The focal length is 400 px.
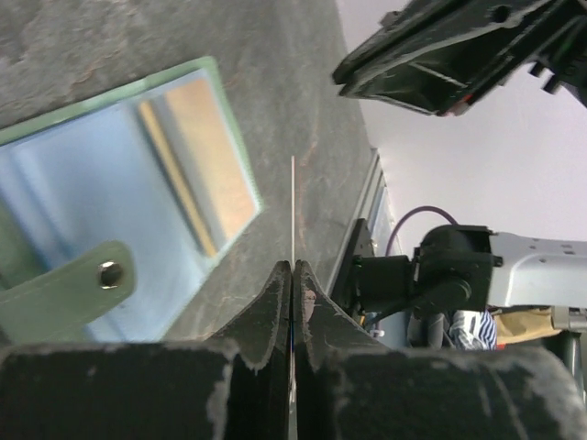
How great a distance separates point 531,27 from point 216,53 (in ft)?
0.593

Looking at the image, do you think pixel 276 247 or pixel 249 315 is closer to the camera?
pixel 249 315

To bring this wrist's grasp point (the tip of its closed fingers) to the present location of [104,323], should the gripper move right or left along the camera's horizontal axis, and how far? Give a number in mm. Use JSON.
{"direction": "left", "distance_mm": 72}

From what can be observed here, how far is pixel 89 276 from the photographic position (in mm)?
128

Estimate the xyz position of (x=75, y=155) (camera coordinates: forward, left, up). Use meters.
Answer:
(0.146, 0.080, 0.024)

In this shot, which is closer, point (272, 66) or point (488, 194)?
point (272, 66)

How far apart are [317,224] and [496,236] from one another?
0.583 feet

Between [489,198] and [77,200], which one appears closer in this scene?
[77,200]

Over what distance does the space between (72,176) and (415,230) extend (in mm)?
677

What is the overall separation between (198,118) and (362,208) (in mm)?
375

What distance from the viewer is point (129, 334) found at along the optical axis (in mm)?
161

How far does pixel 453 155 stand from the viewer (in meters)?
0.651

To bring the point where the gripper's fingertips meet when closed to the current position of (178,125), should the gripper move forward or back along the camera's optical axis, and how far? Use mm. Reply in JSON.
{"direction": "forward", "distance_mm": 50}

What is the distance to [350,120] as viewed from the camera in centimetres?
55.3

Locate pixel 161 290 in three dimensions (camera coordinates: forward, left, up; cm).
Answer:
(17.9, 5.9, -3.2)

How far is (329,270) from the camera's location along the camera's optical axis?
1.339 feet

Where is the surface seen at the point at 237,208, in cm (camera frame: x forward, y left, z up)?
(23.9, 3.4, 0.7)

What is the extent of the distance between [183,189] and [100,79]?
6.0cm

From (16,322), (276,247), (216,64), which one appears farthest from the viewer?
(276,247)

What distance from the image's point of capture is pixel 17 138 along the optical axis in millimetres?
133

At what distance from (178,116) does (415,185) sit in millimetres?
573

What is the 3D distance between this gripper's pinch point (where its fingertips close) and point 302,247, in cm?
20.1

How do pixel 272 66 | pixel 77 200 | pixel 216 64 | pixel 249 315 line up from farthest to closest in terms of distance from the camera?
pixel 272 66 → pixel 216 64 → pixel 77 200 → pixel 249 315

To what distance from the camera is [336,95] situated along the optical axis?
49.4 cm

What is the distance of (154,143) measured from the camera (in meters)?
0.185

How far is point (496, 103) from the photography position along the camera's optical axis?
0.588 meters

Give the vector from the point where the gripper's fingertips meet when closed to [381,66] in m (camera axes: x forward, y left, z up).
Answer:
(0.039, -0.042, 0.092)
